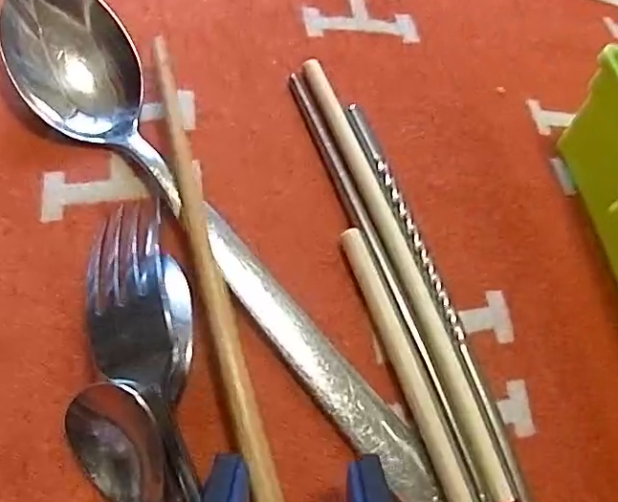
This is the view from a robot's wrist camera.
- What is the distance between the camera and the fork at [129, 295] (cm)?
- Close to 13.2 cm.
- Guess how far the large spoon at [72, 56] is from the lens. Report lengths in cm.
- Depth: 15.8 cm.
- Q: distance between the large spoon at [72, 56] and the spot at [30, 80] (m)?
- ~0.014 m
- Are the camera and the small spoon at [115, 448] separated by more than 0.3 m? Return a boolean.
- false
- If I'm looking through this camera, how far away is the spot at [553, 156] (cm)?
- Close to 20.7 cm.
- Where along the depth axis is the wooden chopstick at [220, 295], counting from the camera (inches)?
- Approximately 5.8 in.
